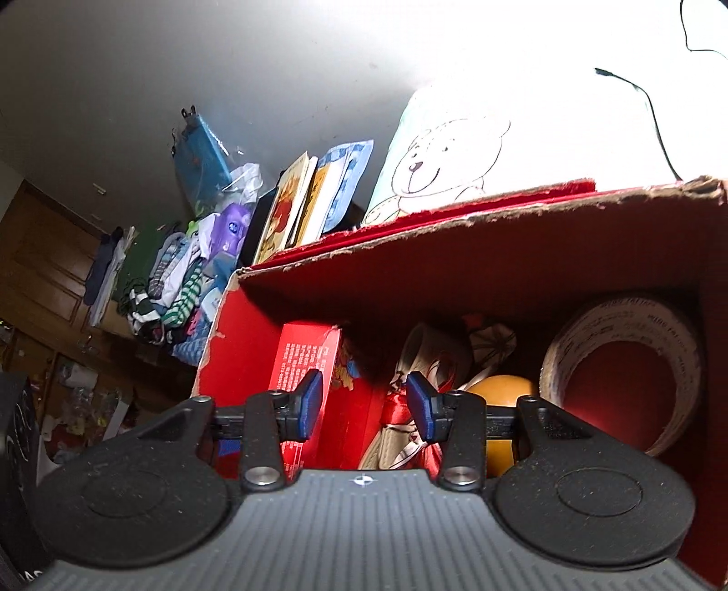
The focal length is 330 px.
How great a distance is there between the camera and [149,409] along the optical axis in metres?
1.65

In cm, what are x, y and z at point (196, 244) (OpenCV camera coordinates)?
(-37.9, -11.7, 68.4)

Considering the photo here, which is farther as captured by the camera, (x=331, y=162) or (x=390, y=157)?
(x=331, y=162)

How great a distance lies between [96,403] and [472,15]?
2.38m

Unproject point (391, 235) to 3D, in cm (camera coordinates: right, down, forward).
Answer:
(1.1, -2.6, 14.0)

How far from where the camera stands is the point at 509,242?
11.8cm

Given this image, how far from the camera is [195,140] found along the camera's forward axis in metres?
0.65

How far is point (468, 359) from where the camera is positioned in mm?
200

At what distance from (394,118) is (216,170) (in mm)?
407

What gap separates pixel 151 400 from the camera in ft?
5.65

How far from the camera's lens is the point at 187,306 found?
657mm

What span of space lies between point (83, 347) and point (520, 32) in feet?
7.97

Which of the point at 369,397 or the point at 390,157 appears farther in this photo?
the point at 390,157

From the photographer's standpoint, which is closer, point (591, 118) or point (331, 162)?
point (591, 118)

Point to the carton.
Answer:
(305, 359)

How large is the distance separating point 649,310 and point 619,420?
6.4cm

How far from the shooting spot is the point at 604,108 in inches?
9.35

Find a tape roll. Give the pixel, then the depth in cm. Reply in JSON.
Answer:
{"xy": [624, 373], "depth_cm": 14.3}

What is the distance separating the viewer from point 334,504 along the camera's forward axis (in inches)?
1.94
